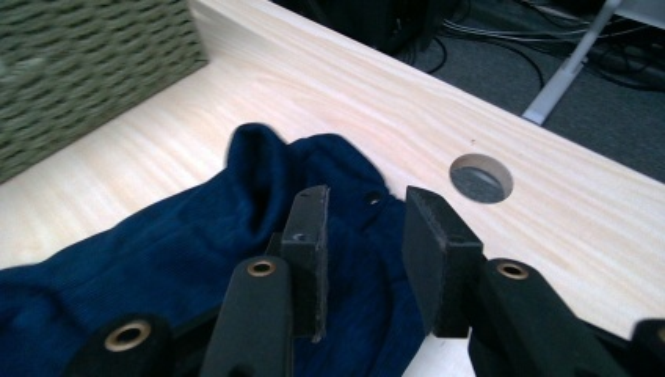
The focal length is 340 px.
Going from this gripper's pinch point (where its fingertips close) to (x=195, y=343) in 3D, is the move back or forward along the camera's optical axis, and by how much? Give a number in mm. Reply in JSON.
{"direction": "back", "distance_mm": 51}

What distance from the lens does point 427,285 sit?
82 mm

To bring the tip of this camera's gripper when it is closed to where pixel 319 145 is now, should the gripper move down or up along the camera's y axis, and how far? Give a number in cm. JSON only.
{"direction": "up", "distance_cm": 4.1}

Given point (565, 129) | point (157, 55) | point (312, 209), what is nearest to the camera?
point (312, 209)

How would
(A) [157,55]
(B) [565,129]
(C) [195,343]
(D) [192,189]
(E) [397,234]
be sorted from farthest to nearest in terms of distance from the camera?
(B) [565,129] > (A) [157,55] > (D) [192,189] > (E) [397,234] > (C) [195,343]

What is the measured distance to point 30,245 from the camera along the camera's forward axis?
0.812ft

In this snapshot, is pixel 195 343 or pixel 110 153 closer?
pixel 195 343

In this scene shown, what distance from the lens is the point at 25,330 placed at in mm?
200

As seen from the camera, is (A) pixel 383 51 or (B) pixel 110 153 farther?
(A) pixel 383 51

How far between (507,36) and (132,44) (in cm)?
165.0

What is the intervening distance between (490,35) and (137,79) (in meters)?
1.617

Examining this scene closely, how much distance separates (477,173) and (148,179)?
0.899 feet

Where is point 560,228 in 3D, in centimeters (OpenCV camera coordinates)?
(16.5, 2.9, 24.4)

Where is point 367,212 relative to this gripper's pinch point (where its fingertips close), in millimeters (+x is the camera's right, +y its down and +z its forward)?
(17, 11, 132)

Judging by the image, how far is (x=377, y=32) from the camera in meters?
1.244

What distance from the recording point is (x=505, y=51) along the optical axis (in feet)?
4.848

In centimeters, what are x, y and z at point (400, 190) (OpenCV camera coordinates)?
(5.4, 0.2, 26.6)

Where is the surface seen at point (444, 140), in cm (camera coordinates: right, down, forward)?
(9.7, -4.1, 29.5)

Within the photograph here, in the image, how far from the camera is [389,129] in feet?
0.998

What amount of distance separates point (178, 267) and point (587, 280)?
26.7cm

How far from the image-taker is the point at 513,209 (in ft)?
0.835

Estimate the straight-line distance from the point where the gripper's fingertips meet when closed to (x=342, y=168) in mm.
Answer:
156

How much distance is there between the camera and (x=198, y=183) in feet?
0.905

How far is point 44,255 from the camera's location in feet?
0.797

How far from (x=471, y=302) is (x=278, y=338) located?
0.139 feet

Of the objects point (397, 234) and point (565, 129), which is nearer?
point (397, 234)

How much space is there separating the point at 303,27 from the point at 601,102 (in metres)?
1.387
